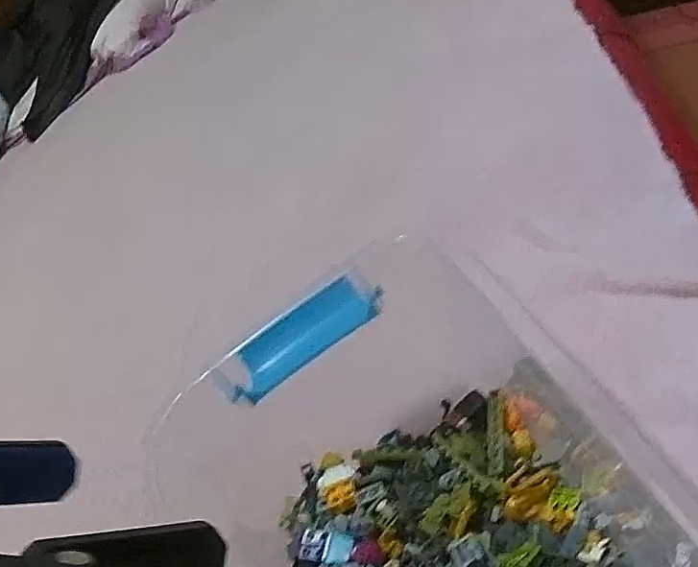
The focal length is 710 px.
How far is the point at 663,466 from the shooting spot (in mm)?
340

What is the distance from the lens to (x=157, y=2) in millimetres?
1567

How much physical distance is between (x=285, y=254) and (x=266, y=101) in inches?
14.15

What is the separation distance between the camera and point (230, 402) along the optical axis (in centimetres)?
37.5

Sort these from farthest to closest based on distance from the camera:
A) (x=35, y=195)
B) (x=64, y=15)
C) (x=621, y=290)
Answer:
(x=64, y=15) → (x=35, y=195) → (x=621, y=290)

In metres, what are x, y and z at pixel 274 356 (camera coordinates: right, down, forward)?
(-0.041, 0.038, 0.384)

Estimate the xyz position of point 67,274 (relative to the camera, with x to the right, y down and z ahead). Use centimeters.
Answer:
(-35.3, -2.5, 85.0)

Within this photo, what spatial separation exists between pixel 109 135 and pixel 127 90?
0.201m

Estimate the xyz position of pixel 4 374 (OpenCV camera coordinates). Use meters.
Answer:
(-0.409, 0.085, 0.768)

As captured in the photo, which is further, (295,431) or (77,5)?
(77,5)

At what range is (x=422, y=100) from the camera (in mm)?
734

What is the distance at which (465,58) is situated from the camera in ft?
2.530

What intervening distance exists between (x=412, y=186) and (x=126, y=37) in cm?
114.7

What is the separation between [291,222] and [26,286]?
17.83 inches

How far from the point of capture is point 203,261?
2.278 ft

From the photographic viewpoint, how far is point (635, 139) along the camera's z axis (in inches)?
21.73

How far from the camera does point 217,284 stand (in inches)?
25.66

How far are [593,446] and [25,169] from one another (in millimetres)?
1310

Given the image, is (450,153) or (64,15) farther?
(64,15)

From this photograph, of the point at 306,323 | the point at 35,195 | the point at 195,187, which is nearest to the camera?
the point at 306,323

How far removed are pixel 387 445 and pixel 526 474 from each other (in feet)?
0.283

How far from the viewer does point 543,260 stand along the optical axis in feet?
1.600

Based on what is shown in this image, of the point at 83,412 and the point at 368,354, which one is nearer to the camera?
the point at 368,354
